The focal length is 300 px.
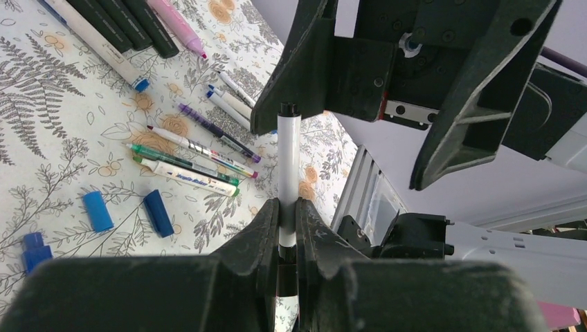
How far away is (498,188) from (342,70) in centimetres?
57.1

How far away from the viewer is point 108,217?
0.739ft

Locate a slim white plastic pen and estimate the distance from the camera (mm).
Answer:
[289,159], 130 mm

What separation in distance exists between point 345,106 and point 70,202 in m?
0.213

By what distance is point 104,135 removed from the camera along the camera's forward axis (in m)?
0.256

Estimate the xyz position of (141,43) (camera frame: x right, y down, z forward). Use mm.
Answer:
(-161, -132, 309)

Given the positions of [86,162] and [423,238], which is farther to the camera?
[423,238]

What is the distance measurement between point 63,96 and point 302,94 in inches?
8.20

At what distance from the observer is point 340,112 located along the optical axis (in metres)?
0.206

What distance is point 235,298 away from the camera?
4.7cm

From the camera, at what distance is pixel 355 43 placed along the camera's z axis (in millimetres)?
185

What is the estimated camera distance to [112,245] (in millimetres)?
228

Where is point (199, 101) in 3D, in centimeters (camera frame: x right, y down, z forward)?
(-11.3, -8.0, 35.1)

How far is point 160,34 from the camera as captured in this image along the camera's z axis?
328 mm

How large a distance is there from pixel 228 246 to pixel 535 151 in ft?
0.815

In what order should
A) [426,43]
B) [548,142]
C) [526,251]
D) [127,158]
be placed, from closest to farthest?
[426,43] → [548,142] → [127,158] → [526,251]

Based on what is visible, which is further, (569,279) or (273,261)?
(569,279)

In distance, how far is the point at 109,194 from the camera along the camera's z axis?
240 millimetres
